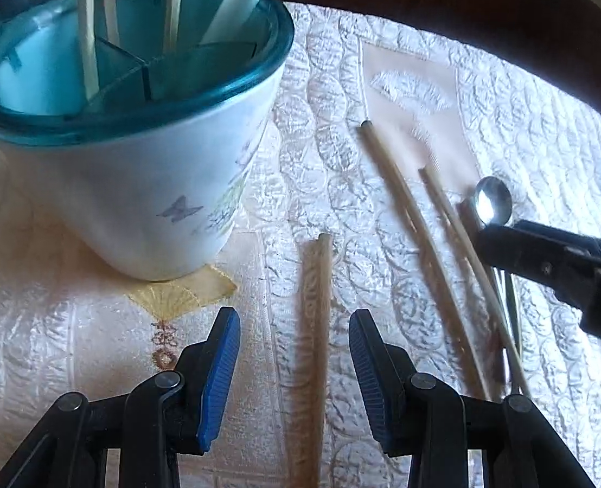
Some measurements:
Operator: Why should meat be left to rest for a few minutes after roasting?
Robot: Resting helps the meat keep its juices when it is cut.
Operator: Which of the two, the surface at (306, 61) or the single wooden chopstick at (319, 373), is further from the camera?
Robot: surface at (306, 61)
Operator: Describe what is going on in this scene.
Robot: A robot gripper is held open over a table covered with a pale cloth, with a thin wooden stick between its fingers. More wooden sticks and metal cutlery lie to the right. A white container with a teal inside stands at the upper left, holding more sticks.
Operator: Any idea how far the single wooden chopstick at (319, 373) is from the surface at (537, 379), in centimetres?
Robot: 15.6
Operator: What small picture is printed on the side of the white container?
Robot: A butterfly
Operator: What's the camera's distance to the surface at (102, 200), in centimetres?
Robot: 8.7
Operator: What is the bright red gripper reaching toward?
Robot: A wooden stick, but the gripper is black, not red.
